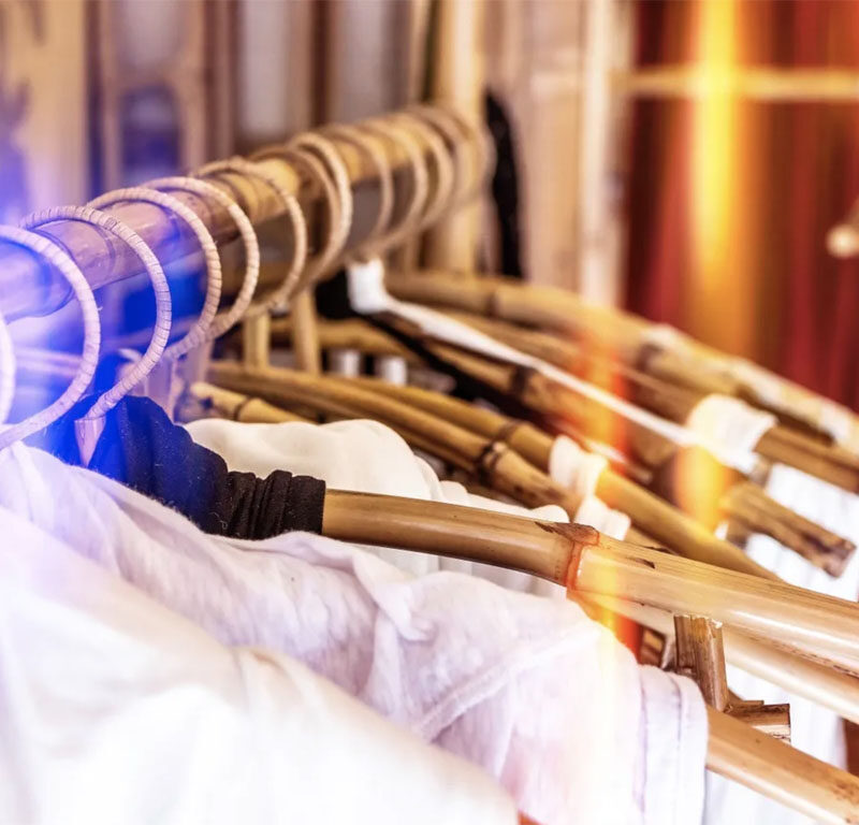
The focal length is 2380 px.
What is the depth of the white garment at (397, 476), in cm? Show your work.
Edges: (188, 425), (562, 595)
True span ≈ 16.9 cm
Apparent span = √((562 − 188)² + (595 − 425)²) = 411 px
Distance from the camera = focal length × true span / apparent span = 2380 × 16.9 / 411 = 97.9 cm
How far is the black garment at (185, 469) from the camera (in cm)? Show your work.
Edges: (67, 413), (319, 533)
True span ≈ 11.0 cm
Apparent span = √((319 − 67)² + (533 − 413)²) = 279 px
Distance from the camera = focal length × true span / apparent span = 2380 × 11.0 / 279 = 93.8 cm
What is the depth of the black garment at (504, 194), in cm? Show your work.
Edges: (498, 94), (513, 279)
True span ≈ 12.9 cm
Apparent span = √((513 − 498)² + (279 − 94)²) = 186 px
Distance from the camera = focal length × true span / apparent span = 2380 × 12.9 / 186 = 165.1 cm
